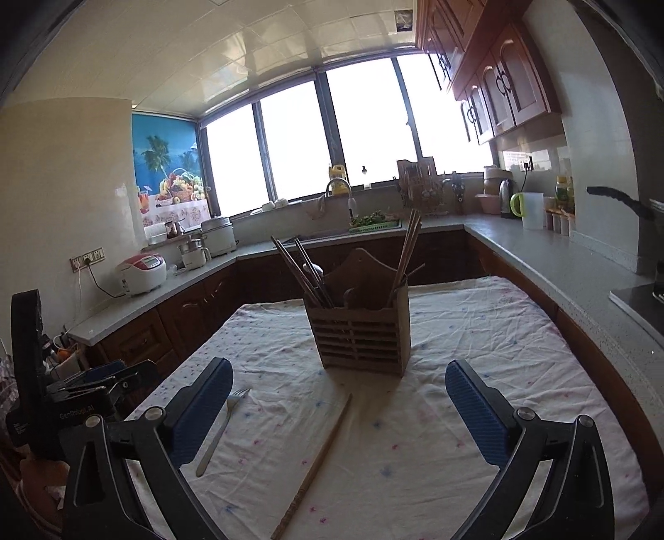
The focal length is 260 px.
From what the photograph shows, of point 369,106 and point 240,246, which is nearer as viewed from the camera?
point 369,106

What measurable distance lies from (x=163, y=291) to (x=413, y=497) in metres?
1.35

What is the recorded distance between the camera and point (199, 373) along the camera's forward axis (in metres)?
0.46

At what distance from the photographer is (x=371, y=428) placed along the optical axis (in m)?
0.28

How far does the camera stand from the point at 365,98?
170.9cm

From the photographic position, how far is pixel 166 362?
39.59 inches

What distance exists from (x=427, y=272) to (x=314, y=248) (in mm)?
656

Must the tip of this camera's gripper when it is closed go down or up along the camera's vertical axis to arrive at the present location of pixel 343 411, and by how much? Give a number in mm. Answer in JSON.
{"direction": "down", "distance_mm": 135}

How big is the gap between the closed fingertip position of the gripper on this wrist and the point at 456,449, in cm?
21.6

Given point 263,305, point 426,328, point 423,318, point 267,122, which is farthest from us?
point 267,122

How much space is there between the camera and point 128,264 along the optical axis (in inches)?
41.76

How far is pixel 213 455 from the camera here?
0.26 metres

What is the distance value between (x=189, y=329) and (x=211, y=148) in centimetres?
197.8

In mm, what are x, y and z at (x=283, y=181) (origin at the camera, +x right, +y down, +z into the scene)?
(-489, -935, 2143)

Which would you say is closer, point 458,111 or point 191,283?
point 191,283

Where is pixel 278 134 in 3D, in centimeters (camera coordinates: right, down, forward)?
(-53.7, -136.3, 199.3)

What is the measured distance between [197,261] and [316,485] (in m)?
1.64

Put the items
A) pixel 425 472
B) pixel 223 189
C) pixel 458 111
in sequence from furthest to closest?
pixel 223 189 > pixel 458 111 > pixel 425 472

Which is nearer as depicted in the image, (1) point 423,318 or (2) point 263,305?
(1) point 423,318

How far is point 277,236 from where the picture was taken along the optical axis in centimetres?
210.1

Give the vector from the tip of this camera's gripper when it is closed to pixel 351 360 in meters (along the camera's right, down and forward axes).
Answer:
(0.022, 0.084, 0.268)

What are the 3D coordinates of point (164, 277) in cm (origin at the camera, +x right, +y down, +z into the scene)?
(-101.2, -4.6, 125.6)

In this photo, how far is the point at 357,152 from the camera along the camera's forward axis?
6.201ft

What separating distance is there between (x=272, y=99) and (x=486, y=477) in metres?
2.68

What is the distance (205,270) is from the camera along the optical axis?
140.0 cm

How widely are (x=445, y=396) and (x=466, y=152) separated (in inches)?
79.46

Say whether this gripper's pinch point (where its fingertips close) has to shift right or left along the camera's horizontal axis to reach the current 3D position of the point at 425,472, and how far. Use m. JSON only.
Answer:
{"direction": "right", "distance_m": 0.092}
